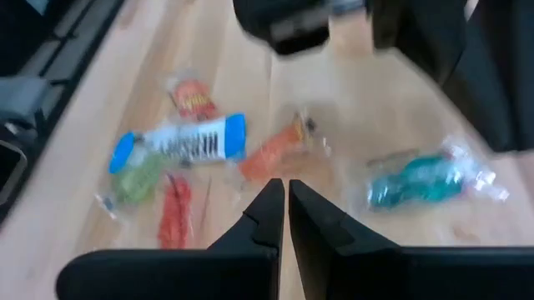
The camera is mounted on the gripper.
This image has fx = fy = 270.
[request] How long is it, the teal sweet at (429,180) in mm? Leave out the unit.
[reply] 45
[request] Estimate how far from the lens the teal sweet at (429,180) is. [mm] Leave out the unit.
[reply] 137
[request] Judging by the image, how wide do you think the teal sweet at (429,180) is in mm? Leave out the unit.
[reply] 21
